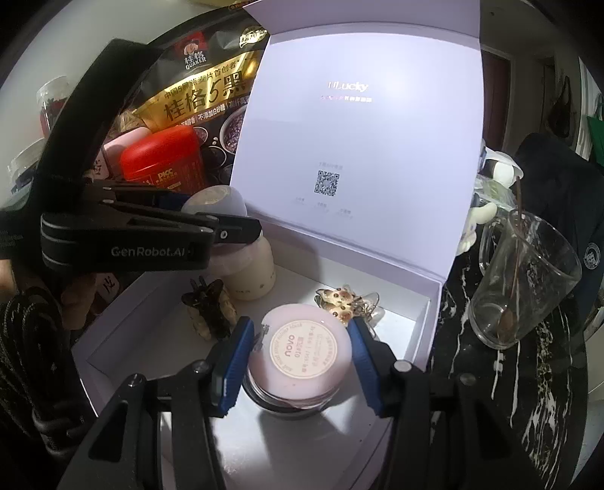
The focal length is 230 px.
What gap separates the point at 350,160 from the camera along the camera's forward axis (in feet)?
0.541

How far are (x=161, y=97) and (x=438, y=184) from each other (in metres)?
0.344

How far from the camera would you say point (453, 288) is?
0.213m

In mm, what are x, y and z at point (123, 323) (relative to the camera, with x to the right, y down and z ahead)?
(-163, 58, 163)

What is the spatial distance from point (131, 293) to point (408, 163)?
0.824 feet

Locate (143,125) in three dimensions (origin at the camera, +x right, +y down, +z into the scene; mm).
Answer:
(-237, -204, 245)

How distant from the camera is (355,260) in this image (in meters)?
0.185

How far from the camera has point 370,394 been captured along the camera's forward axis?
2.97 inches

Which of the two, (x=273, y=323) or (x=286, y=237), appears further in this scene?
(x=286, y=237)

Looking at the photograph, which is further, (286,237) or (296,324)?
(286,237)

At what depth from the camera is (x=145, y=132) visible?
24.5 centimetres

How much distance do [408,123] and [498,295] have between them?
157mm

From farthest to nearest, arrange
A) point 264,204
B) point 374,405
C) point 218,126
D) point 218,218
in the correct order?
1. point 218,126
2. point 264,204
3. point 218,218
4. point 374,405

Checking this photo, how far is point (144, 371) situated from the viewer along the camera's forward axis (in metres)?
0.161

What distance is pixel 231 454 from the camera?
117 mm

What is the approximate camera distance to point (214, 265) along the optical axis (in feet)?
0.553

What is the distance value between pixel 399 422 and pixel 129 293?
214 mm

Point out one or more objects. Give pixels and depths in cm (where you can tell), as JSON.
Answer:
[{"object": "box", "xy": [434, 302], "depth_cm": 14.5}, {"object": "dark-rimmed jar", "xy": [291, 401], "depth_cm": 9.7}, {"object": "leopard-print clip", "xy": [340, 300], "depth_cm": 16.4}, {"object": "pink round case", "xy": [302, 352], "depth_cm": 10.6}, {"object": "cream jar", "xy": [254, 273], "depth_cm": 19.4}, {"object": "glass mug", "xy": [521, 279]}]
